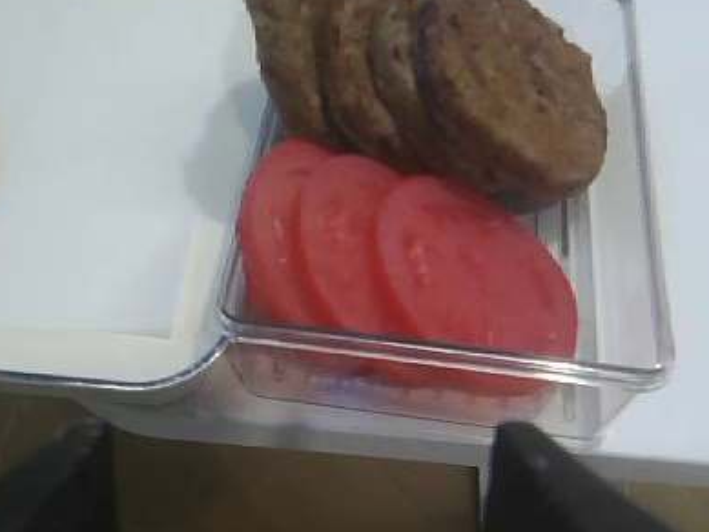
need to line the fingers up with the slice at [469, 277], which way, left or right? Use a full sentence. To grasp the slice at [469, 277], the jaws have to slide right.
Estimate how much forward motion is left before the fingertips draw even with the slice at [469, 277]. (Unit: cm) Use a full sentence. The slice at [469, 277] lies ahead of the gripper tips, along the gripper axis, by 17.2 centimeters.
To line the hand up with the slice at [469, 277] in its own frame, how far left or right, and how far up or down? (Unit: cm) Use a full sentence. To line the gripper up with the slice at [469, 277] in its own frame, it should move 5.6 centimeters to the right and 3.2 centimeters down.
